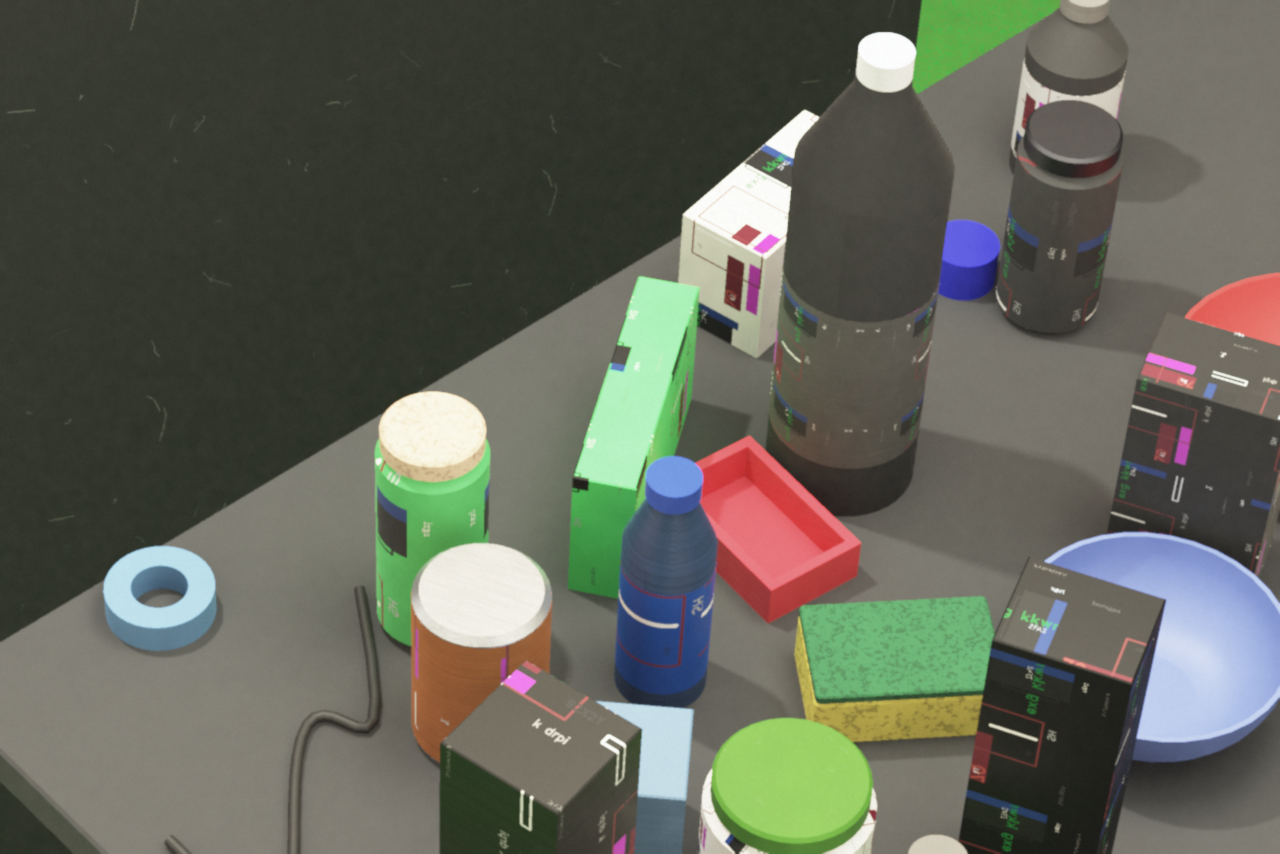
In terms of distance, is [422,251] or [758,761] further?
[422,251]

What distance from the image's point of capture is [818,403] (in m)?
2.056

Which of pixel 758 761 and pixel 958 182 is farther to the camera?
pixel 958 182

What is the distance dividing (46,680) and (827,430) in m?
0.458

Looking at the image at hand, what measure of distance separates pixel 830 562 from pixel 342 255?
25.26 inches

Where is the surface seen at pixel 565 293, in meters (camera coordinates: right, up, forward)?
(-0.057, 0.103, 2.805)

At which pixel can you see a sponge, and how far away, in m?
(895,666), 1.980 m

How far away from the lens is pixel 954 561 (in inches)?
82.38

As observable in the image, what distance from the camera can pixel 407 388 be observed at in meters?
2.725

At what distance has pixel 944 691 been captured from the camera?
1970 millimetres

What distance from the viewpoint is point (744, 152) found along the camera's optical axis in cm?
287.4

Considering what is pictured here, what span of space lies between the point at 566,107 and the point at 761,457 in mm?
628

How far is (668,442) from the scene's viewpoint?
2.102 meters

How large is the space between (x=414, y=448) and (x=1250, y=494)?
46.4cm

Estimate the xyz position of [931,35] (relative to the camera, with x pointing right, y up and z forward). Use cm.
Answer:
(30.4, 40.8, 379.6)

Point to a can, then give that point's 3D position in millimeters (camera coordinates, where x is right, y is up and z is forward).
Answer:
(472,632), at (-87, -107, 1891)

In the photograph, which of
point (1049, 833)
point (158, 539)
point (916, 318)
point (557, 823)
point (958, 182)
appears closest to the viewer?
point (557, 823)

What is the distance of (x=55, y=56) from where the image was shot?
7.386 feet

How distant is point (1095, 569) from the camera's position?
6.711 ft
